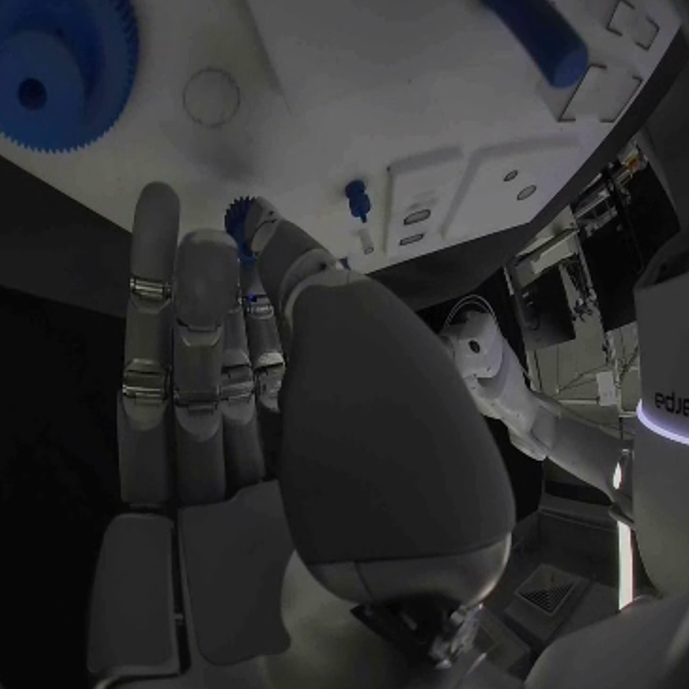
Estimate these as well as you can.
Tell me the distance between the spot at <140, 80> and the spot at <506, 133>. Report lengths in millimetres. 205
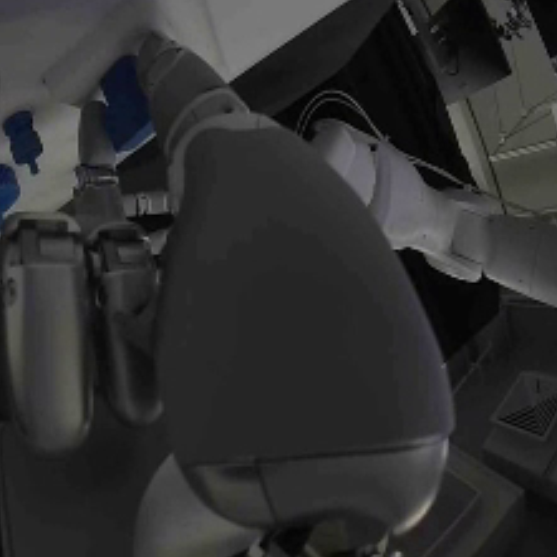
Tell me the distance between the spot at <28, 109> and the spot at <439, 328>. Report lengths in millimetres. 1621
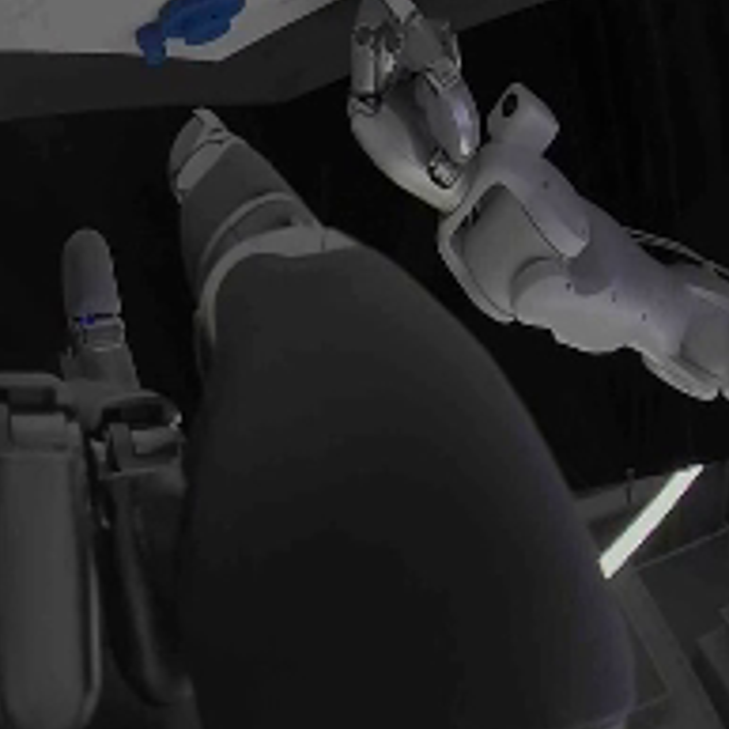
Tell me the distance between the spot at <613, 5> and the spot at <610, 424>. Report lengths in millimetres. 933
